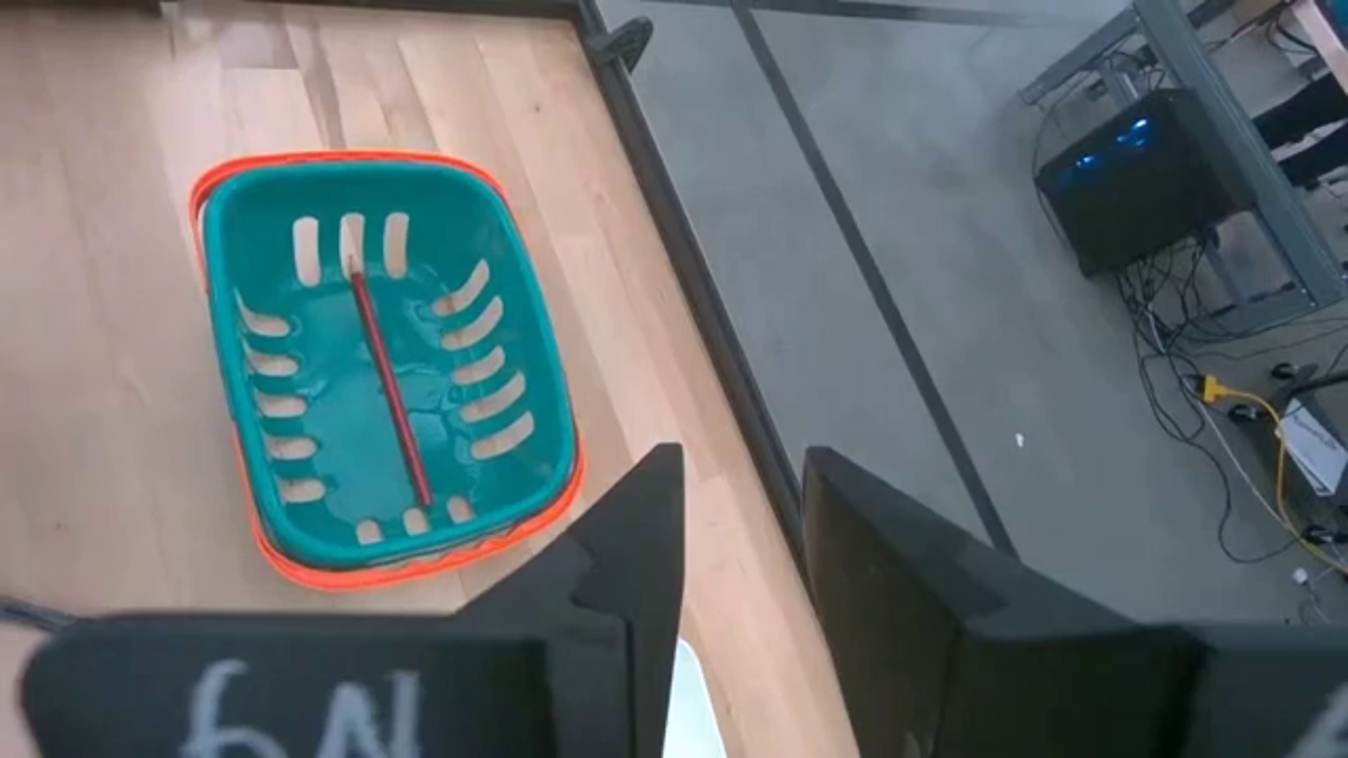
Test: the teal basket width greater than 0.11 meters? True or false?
True.
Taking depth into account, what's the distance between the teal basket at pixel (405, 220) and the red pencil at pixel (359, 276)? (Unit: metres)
0.052 meters.
